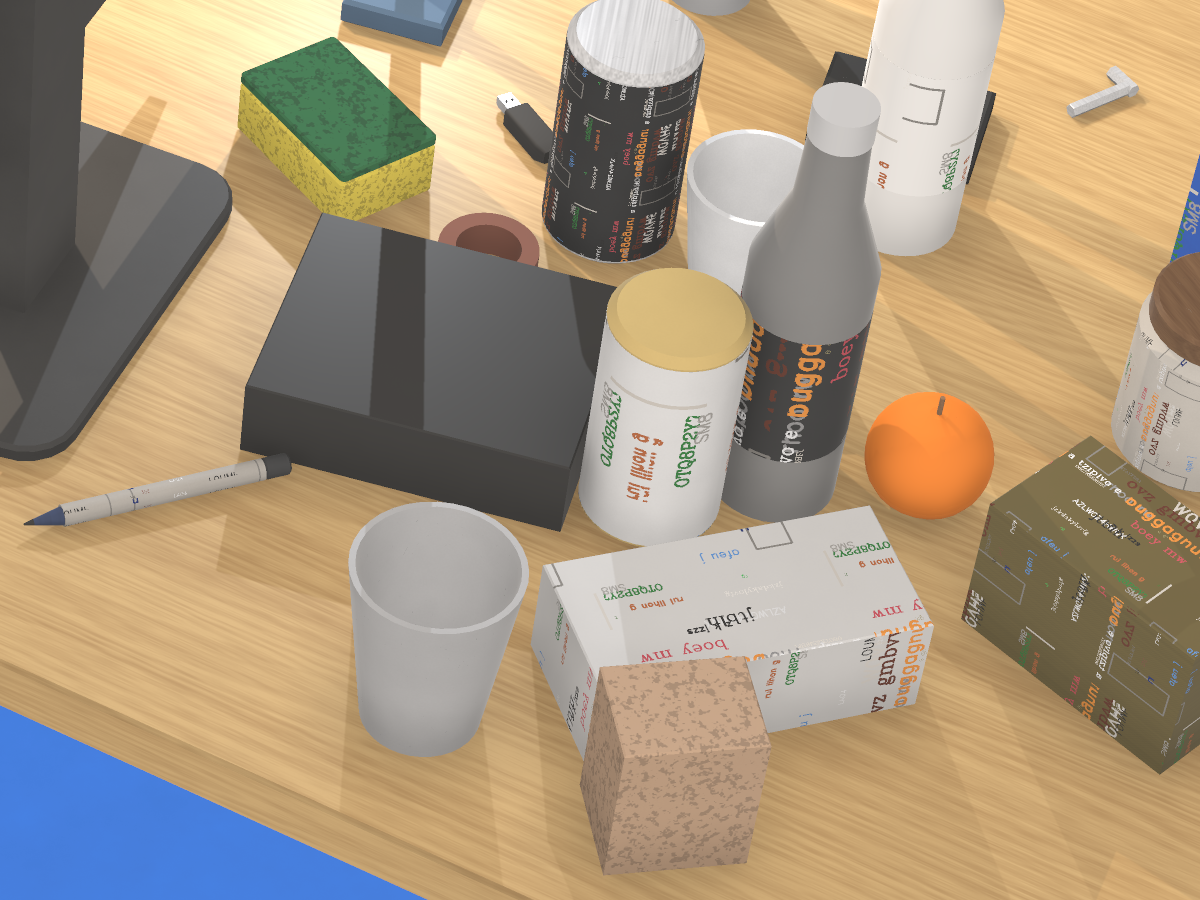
Measured point to point, the box at (431,372) and the bottle at (808,318) are nineteen centimetres apart.
In camera coordinates, the bottle at (808,318) has a depth of two hundred five centimetres.
A string stretched from the spot at pixel (397,679) to the can at (664,406) would measure eighteen centimetres.
Going straight from the spot at pixel (1172,703) to the spot at pixel (651,274) covers thirty centimetres.
